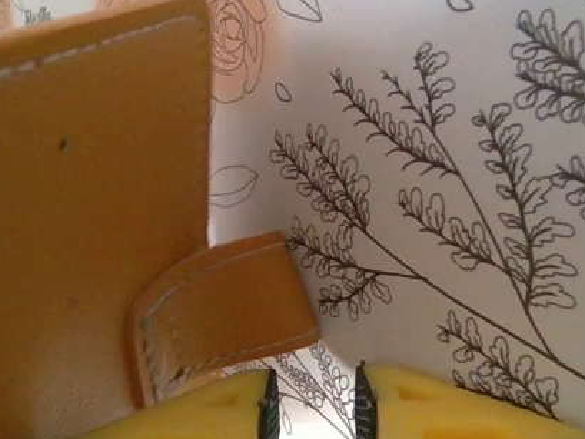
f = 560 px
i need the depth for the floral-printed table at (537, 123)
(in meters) 0.065
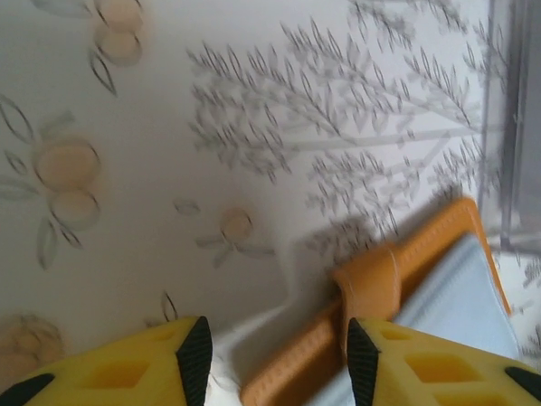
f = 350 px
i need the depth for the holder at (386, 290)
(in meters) 0.102
